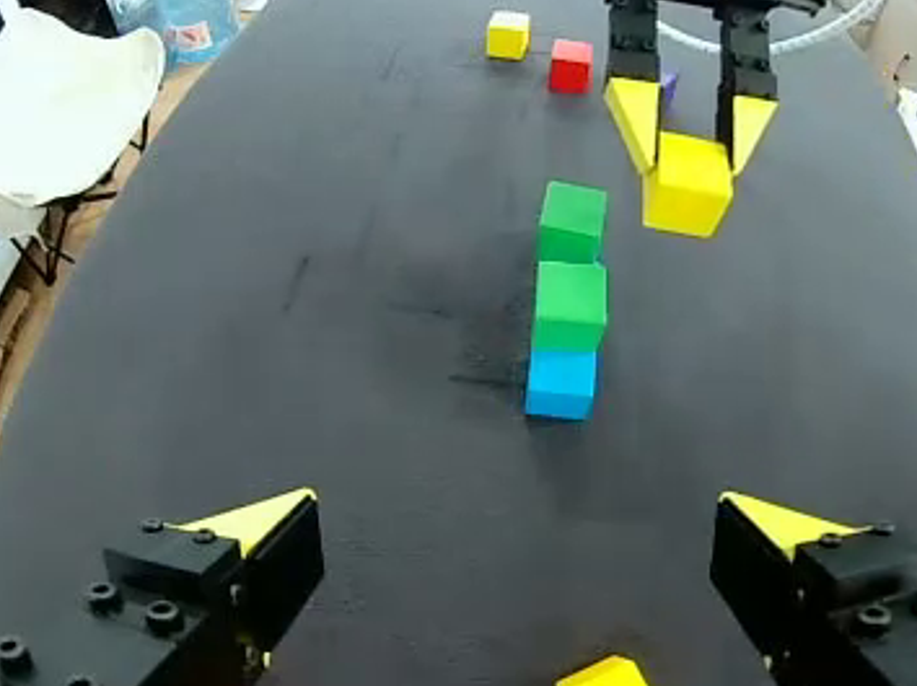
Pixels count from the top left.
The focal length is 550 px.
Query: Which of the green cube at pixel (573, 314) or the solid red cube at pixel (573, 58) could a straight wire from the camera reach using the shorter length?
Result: the green cube
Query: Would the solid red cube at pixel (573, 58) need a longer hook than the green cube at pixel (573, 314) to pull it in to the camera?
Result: yes
